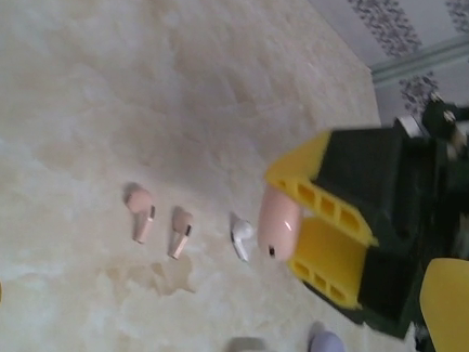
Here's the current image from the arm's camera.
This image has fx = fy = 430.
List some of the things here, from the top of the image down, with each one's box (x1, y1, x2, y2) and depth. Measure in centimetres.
1. pink earbud: [123, 184, 156, 244], 27.2 cm
2. pink earbud: [168, 208, 194, 259], 29.6 cm
3. white earbud: [231, 219, 255, 262], 34.5 cm

